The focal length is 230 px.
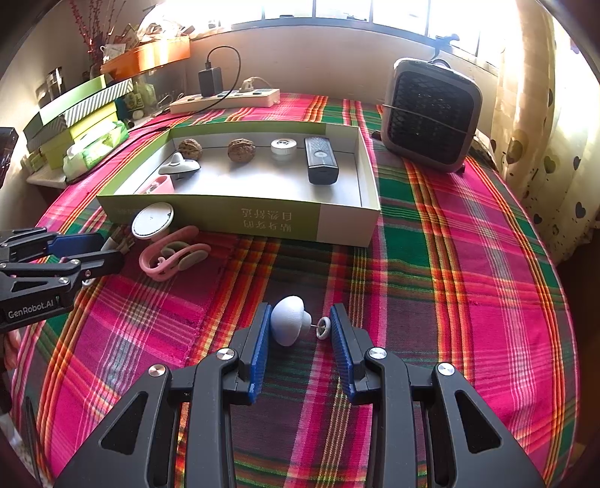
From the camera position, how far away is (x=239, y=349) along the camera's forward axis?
82 mm

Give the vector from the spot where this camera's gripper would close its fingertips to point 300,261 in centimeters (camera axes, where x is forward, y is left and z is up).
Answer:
(2.5, 0.0, 3.1)

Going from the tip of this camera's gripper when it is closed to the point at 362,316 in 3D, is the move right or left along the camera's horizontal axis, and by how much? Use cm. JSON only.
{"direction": "right", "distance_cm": 3.7}

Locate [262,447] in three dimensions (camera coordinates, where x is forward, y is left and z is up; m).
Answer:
(0.083, 0.018, -0.096)

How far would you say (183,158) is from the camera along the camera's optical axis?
221mm

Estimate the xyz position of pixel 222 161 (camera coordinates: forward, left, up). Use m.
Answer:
(0.234, 0.084, 0.101)

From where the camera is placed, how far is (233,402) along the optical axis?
65 mm

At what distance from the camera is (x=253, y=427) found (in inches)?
3.52

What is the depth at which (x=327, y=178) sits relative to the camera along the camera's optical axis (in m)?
0.195

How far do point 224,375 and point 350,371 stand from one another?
0.044 metres

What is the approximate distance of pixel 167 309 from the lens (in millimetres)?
128

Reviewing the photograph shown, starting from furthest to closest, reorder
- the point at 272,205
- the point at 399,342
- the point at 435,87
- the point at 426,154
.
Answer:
the point at 426,154, the point at 435,87, the point at 272,205, the point at 399,342

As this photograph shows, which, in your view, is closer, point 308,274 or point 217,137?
point 308,274

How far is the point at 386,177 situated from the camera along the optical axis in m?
0.224

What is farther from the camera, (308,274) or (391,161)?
(391,161)

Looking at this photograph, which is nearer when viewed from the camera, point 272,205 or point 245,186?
point 272,205

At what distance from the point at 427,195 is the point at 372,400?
211 mm

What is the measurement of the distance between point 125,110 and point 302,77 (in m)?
0.518

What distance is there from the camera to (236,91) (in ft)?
1.363

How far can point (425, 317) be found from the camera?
0.419 feet

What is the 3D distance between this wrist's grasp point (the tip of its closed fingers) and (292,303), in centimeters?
2.3

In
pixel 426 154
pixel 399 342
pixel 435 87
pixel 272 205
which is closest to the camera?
pixel 399 342

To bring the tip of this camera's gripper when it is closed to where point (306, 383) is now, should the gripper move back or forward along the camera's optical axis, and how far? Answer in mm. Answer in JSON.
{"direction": "back", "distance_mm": 24}

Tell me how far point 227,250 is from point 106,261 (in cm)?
9.8

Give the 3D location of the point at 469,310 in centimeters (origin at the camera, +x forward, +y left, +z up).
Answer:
(12.8, -12.2, -4.1)

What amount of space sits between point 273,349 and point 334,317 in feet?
0.129

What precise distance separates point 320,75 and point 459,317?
59.6 cm
